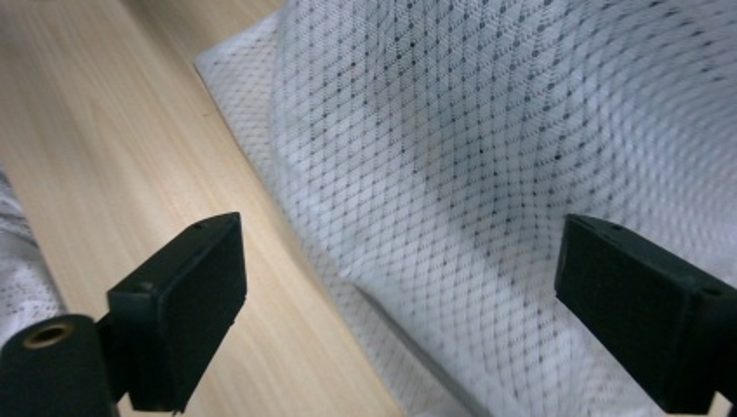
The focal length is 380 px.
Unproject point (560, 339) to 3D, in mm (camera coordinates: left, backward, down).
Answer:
(-92, -178, 63)

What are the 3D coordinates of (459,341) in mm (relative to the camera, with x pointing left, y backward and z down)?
(-45, -187, 66)

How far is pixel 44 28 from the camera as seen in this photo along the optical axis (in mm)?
281

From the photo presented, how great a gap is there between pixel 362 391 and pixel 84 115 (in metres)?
0.255

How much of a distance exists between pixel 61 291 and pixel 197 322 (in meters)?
0.207

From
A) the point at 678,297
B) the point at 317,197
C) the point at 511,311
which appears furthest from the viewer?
the point at 317,197

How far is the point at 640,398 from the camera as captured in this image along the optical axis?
0.177m

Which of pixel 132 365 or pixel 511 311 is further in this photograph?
pixel 511 311

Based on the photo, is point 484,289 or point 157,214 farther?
point 157,214

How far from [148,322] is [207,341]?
19mm

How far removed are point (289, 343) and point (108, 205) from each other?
14.4 centimetres

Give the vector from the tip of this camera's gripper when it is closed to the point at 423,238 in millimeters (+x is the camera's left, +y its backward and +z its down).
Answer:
(-21, -89, 10)

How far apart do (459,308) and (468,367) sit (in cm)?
2.8

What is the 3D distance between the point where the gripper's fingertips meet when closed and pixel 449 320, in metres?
0.098

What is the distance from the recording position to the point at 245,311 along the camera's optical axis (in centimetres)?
20.7

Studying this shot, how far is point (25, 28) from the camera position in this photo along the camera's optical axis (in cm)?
28.2

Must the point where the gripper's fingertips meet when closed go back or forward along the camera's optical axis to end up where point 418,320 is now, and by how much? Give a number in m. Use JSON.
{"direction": "forward", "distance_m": 0.080}

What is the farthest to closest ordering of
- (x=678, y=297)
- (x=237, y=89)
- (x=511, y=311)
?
(x=237, y=89)
(x=511, y=311)
(x=678, y=297)

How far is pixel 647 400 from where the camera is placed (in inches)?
6.99

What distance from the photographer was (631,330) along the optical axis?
73mm

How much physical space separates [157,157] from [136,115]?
38 millimetres

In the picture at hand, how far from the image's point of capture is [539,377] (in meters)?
0.176

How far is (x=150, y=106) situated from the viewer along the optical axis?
253 mm

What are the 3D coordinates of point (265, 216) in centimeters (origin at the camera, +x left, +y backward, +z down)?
(6.0, -22.2, 0.5)

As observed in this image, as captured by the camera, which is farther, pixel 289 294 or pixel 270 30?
pixel 270 30

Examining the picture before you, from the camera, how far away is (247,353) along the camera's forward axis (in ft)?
0.656

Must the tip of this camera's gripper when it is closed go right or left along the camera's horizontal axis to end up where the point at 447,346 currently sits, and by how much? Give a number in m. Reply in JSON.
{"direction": "right", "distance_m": 0.031}
